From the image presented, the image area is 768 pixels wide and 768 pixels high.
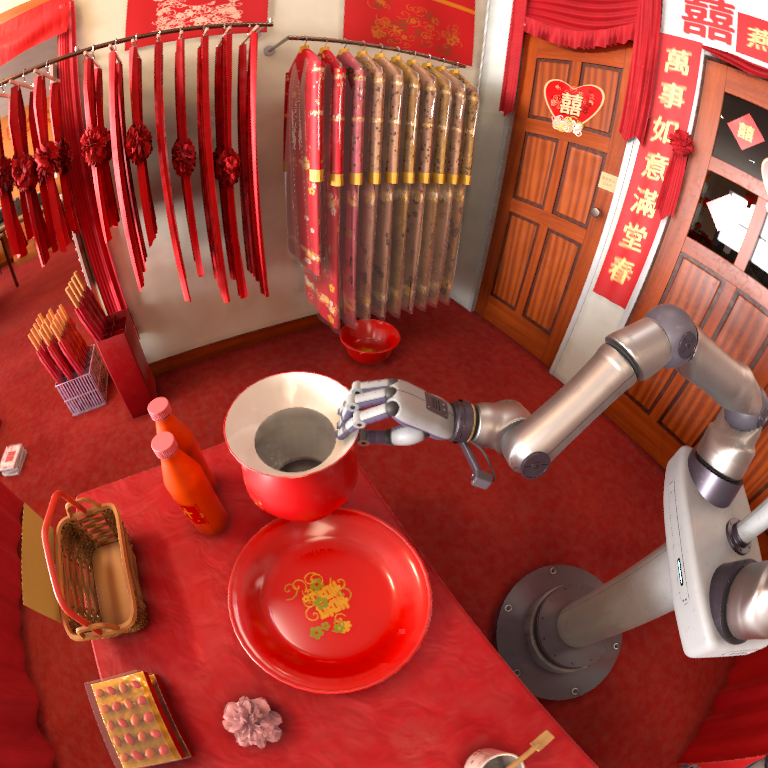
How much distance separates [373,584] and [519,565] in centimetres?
88.9

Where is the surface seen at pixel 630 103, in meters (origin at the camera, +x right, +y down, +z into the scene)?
(1.145, -1.303, 0.992)

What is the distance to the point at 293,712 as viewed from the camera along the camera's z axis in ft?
1.25

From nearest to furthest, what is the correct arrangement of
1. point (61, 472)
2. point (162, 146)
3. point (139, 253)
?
point (162, 146) < point (139, 253) < point (61, 472)

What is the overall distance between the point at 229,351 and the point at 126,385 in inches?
27.92

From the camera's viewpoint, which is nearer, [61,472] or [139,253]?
[139,253]

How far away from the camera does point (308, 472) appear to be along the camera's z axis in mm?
442

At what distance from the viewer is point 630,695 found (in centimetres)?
72.0

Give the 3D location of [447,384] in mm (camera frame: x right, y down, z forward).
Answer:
(352, 3, 1948)

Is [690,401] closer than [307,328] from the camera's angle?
Yes

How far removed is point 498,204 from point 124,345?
229.2 centimetres

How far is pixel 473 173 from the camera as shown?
206.5cm

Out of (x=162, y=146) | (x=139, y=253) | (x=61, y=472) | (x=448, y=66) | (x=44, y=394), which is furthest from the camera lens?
(x=44, y=394)

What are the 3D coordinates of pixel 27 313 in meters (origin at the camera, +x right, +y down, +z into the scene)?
(-3.736, -0.739, 2.323)

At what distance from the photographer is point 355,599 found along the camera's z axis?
54.8 cm

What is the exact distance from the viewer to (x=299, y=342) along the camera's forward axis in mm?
2140

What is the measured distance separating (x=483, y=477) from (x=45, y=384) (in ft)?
8.98

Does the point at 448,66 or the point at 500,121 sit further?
the point at 500,121

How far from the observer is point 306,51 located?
36.54 inches

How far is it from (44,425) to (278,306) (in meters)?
1.68

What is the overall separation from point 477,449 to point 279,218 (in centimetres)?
156.1

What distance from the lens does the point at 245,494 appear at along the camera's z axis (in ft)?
2.26

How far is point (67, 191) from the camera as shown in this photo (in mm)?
868
